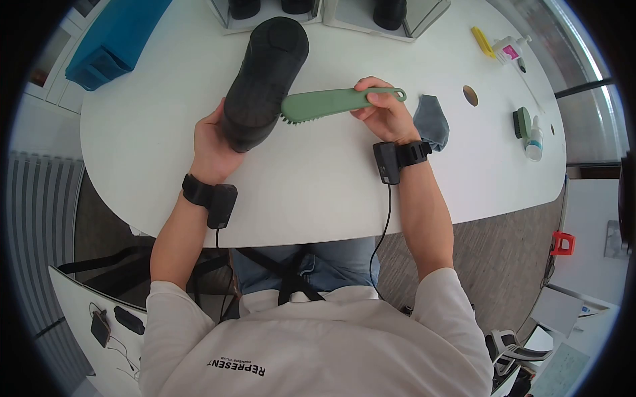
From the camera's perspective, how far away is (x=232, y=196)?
269 mm

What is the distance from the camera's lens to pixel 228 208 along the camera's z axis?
0.274 metres

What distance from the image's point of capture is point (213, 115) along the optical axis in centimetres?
25.9

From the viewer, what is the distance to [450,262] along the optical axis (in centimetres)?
29.8

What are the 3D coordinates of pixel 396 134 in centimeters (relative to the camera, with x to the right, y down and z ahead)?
(12.3, -10.2, 29.7)

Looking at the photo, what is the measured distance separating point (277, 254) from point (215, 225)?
223 millimetres

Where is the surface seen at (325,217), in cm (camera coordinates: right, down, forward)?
(1.3, 3.4, 36.1)

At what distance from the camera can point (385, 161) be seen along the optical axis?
308 millimetres

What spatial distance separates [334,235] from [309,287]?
132 mm

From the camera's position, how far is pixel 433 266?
0.995 ft

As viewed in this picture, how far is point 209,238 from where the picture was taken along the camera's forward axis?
325mm

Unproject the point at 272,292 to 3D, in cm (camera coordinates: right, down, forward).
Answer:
(-9.7, 19.9, 39.5)

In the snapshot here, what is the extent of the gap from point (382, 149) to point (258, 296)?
0.385 metres

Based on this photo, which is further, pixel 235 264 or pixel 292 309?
pixel 235 264

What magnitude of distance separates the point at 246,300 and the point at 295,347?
0.220m

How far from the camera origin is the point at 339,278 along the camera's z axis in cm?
47.9

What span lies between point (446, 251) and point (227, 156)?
385 mm

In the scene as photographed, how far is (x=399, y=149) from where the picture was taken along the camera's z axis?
12.26 inches

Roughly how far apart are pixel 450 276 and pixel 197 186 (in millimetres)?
409
